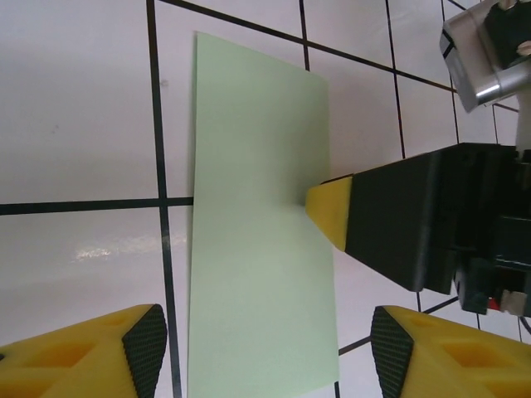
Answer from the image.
Q1. How close are the fingertips to the green paper at pixel [264, 336], distance-wise?
a. 1.0 cm b. 9.1 cm c. 2.0 cm d. 4.3 cm
A1. b. 9.1 cm

